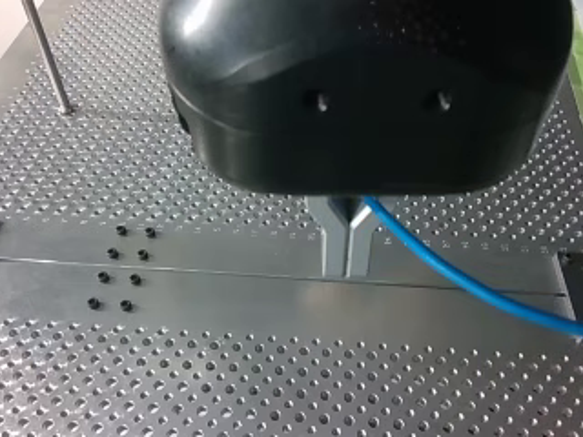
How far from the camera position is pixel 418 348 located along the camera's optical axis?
1.611 ft

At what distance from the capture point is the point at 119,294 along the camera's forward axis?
0.529 m

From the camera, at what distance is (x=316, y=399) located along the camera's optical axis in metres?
0.458

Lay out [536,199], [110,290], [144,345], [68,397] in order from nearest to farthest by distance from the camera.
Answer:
[68,397]
[144,345]
[110,290]
[536,199]

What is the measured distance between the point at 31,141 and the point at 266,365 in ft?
1.358

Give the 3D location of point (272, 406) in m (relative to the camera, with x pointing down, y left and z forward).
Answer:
(0.156, 0.016, 0.454)

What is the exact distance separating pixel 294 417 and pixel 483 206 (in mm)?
318

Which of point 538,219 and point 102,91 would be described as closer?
point 538,219

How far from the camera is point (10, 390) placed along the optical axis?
1.522 feet

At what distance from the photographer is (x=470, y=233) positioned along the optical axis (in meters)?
0.583

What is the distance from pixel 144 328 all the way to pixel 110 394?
0.065 m

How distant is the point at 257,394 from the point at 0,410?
0.208 m

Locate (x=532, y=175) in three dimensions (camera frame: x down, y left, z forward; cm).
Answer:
(-5.0, -28.1, 64.2)

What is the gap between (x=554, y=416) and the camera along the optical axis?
44.9 cm

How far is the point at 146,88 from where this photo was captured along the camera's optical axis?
0.752 metres

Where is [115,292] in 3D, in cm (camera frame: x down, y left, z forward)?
(7.0, 16.7, 53.0)

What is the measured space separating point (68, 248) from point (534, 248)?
18.79 inches

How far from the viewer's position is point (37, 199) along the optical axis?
61.3 centimetres

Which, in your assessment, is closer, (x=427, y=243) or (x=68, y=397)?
(x=68, y=397)

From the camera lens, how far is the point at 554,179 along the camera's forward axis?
639 mm

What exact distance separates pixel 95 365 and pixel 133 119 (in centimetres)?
34.1

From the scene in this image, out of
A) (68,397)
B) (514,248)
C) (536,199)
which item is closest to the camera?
(68,397)

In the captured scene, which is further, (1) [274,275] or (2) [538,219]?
(2) [538,219]
